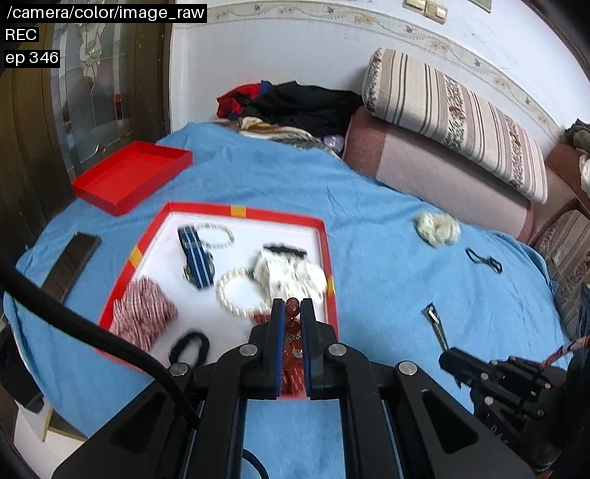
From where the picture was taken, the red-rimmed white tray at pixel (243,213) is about 348 mm away.
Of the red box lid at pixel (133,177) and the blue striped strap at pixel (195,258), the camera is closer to the blue striped strap.
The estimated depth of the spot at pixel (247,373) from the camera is 69 mm.
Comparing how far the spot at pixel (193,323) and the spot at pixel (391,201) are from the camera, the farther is the spot at pixel (391,201).
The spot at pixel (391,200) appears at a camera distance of 507 mm.
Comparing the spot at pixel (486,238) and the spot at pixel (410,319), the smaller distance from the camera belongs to the spot at pixel (410,319).
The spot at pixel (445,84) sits 433 mm from the camera.
